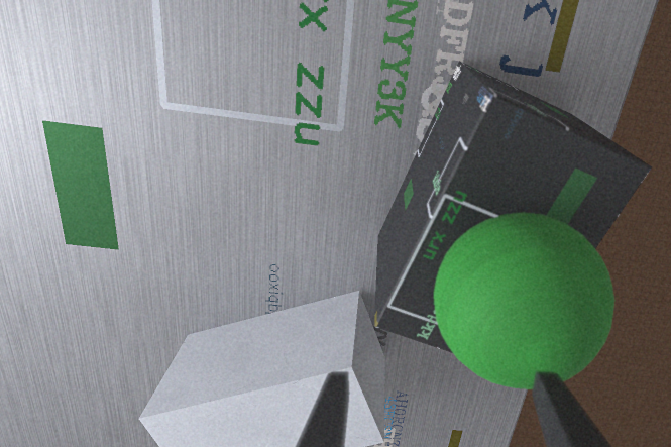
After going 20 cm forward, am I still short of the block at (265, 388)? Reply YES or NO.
NO
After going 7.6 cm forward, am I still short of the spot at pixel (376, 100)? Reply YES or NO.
YES
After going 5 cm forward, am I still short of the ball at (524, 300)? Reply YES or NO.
NO
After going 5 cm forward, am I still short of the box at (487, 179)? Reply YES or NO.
YES
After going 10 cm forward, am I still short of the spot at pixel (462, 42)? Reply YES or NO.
YES
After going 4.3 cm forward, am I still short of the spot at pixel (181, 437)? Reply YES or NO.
YES
